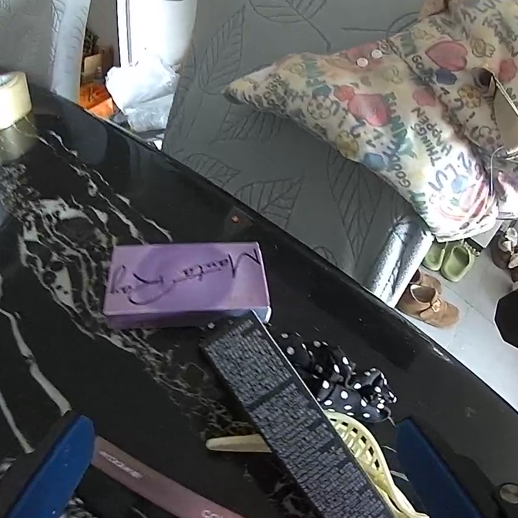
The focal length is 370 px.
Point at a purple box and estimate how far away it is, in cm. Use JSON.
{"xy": [183, 285], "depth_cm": 20.1}
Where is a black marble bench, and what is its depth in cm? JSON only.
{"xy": [14, 285], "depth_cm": 21.2}
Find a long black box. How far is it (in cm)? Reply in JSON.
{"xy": [298, 436], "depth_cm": 13.3}
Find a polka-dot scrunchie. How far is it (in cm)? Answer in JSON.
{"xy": [340, 382], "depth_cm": 16.5}
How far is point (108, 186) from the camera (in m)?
0.277
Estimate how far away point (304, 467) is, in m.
0.130
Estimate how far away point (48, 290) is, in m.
0.212
